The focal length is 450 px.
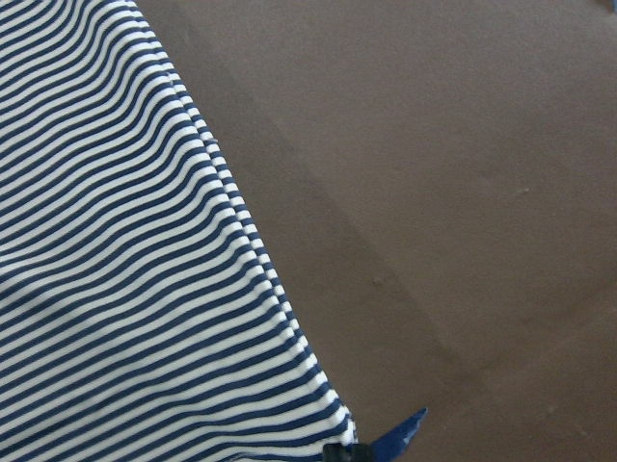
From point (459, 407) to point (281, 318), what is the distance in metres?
0.083

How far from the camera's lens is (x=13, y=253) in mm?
191

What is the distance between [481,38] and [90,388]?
0.224 metres

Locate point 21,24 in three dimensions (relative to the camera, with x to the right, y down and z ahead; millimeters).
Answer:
(-137, -97, 210)

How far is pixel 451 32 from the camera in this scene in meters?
0.204

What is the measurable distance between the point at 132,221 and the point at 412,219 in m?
0.119

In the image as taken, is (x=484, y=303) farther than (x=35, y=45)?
No

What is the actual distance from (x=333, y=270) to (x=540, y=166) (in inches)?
3.97

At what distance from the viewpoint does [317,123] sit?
7.96 inches

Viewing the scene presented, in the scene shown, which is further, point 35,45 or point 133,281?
point 35,45

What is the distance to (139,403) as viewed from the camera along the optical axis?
171 mm

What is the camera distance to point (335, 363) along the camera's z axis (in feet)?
0.615

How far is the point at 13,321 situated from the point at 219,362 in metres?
0.089

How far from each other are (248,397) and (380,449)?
0.195 ft

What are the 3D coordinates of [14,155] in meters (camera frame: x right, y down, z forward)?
(-0.132, -0.033, 0.198)

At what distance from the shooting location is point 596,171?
0.629ft

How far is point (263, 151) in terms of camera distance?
0.202m

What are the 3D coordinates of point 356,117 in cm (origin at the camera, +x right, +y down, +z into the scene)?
(2.1, -5.1, 20.1)

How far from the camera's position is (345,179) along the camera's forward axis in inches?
7.79

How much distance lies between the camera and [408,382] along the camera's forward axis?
18.5 cm
